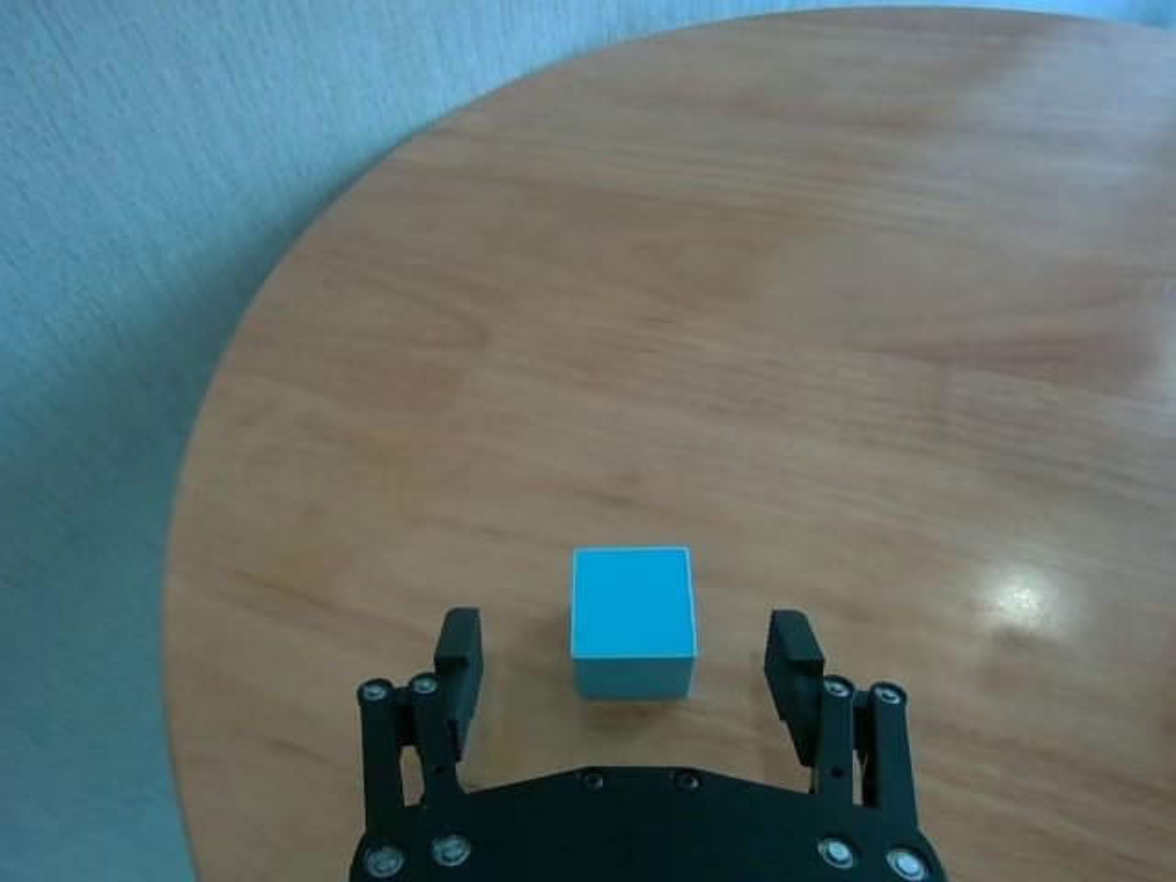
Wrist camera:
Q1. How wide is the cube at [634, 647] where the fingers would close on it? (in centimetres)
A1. 3.0 centimetres

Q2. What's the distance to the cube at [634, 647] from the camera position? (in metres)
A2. 0.173 metres

